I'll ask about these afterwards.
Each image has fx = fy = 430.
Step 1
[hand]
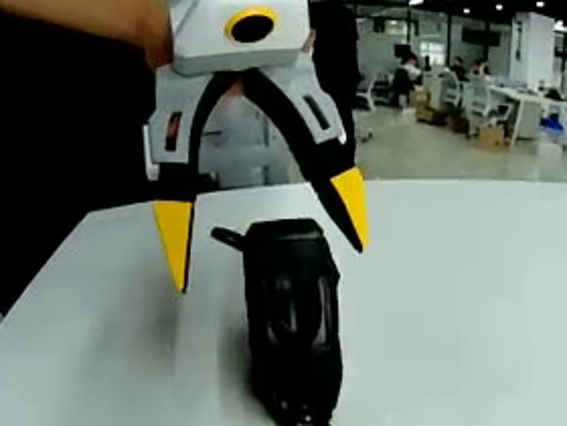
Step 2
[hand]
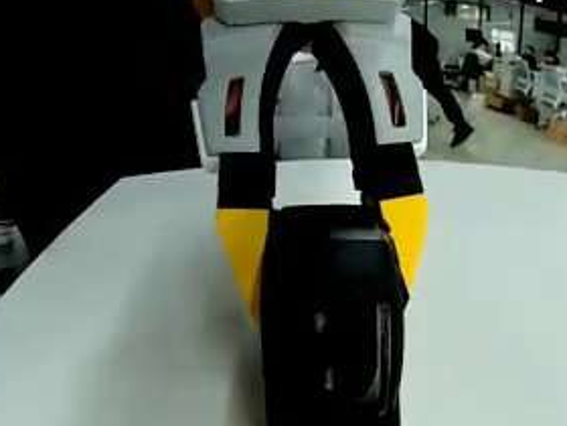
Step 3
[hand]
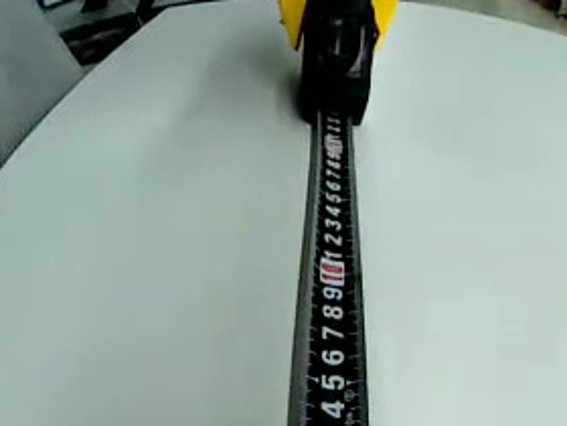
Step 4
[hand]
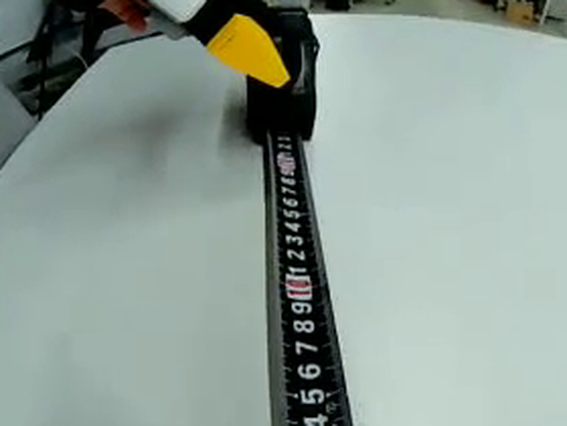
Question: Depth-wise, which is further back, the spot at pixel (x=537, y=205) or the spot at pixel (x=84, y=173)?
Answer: The spot at pixel (x=84, y=173)

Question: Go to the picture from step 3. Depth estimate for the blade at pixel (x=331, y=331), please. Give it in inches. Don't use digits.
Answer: Six inches

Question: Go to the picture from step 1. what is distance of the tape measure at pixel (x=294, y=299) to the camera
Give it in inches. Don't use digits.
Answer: Seven inches

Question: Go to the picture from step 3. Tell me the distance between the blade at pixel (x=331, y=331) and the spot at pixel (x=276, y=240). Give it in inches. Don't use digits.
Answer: Two inches

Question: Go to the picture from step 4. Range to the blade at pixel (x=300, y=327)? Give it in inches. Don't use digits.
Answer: Six inches

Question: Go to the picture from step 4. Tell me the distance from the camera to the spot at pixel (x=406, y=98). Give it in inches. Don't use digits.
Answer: Thirteen inches

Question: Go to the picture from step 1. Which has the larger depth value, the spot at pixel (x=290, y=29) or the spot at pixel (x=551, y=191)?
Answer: The spot at pixel (x=551, y=191)

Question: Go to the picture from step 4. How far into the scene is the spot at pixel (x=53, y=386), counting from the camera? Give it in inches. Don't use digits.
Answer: Six inches

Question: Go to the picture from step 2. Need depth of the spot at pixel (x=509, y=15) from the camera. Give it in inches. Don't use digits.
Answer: One hundred ninety-seven inches

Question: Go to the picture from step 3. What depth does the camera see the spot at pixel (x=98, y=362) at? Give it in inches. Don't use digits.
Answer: Six inches

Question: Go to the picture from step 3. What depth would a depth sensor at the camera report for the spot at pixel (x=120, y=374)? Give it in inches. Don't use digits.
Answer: Six inches

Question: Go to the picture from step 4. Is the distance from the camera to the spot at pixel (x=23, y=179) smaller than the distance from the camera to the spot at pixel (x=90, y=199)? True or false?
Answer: False

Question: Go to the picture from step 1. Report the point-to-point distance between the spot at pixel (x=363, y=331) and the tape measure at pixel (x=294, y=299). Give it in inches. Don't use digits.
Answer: Four inches

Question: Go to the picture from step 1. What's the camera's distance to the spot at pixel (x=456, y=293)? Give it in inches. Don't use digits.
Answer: Twelve inches

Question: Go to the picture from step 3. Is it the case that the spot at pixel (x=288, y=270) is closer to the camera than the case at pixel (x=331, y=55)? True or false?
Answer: True

